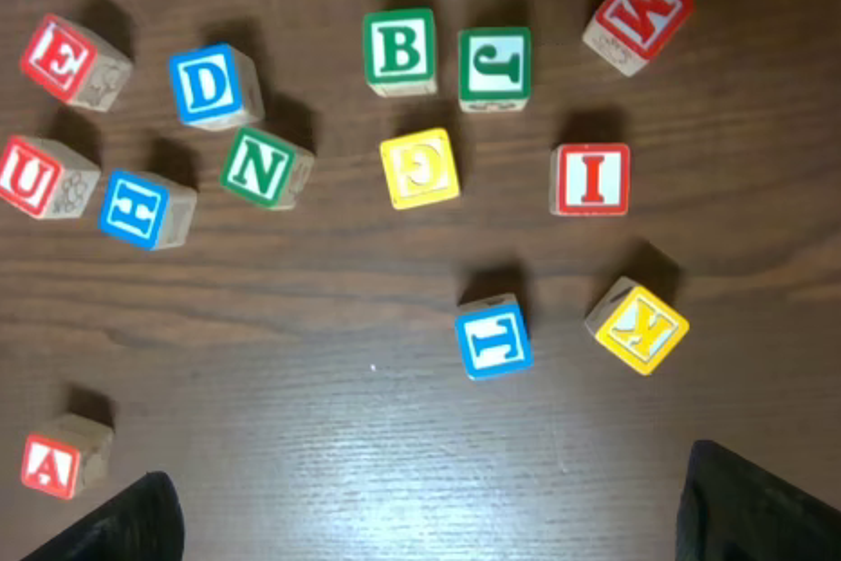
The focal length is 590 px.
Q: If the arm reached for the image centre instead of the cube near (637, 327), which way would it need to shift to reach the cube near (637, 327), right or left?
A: right
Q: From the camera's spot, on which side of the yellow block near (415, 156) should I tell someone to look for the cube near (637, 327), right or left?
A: right
